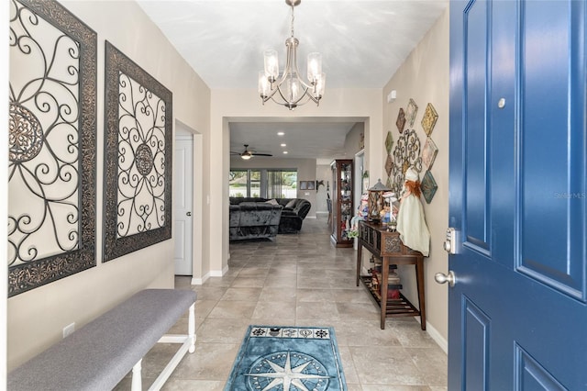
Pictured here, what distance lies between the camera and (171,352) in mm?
2135

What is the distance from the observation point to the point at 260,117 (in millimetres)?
4062

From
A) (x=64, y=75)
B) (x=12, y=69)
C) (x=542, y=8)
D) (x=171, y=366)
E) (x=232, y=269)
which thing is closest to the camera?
(x=542, y=8)

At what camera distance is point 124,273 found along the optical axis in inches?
80.4

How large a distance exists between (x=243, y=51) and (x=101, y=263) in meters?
2.35

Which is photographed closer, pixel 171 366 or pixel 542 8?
pixel 542 8

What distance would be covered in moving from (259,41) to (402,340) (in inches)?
118

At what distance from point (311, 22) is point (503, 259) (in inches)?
92.1

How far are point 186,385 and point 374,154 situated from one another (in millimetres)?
3388

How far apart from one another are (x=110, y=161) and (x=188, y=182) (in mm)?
2012

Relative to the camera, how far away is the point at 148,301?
183 centimetres

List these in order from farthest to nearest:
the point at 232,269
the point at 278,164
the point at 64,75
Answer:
1. the point at 278,164
2. the point at 232,269
3. the point at 64,75

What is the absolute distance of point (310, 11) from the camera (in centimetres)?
224

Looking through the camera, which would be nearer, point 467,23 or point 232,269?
point 467,23

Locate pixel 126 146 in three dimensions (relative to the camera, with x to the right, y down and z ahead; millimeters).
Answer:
(-1222, -358, 2037)

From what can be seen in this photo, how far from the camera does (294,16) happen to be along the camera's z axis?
2.30 metres

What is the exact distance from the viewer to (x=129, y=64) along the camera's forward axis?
2064 millimetres

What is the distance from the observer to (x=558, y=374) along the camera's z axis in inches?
23.5

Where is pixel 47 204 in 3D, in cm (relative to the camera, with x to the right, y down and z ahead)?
(-124, 4, 141)

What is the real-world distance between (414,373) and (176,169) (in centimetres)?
349

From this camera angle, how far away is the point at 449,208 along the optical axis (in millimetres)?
1153

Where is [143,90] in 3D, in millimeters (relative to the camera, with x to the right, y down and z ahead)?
(-1210, -847, 2252)

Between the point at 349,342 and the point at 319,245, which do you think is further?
the point at 319,245
